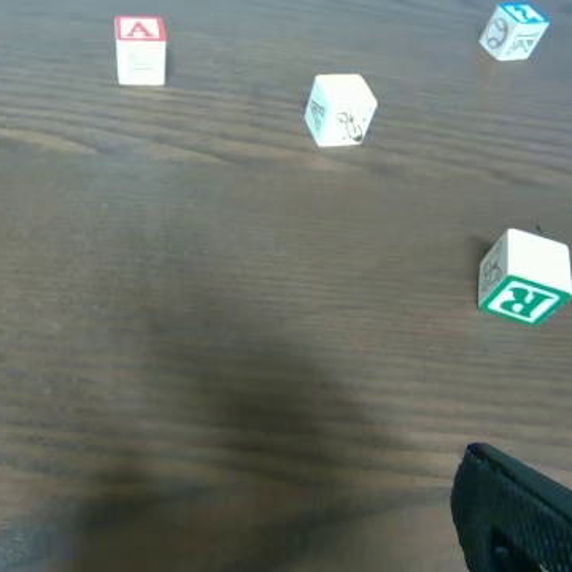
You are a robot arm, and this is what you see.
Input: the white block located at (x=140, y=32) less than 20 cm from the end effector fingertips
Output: no
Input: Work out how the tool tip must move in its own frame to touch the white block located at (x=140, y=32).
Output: left: 4.4 cm, up: 7.4 cm, forward: 27.7 cm
